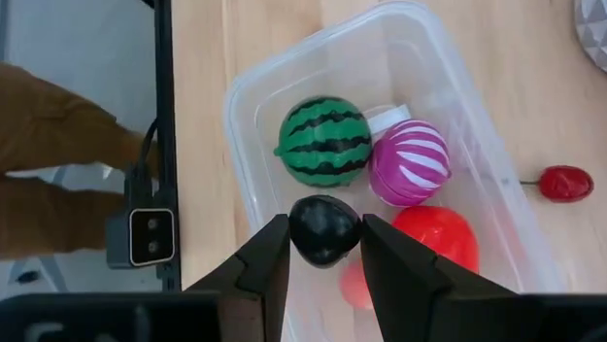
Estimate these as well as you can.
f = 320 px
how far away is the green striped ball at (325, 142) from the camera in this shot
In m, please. About 0.185 meters
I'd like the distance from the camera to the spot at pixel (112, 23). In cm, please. About 147.8 centimeters
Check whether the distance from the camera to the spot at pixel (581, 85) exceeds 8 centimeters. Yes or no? Yes
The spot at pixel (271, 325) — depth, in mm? About 67 millimeters
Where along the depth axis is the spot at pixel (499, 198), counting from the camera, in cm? About 13.8 centimeters
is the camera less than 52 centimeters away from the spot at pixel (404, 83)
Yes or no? Yes
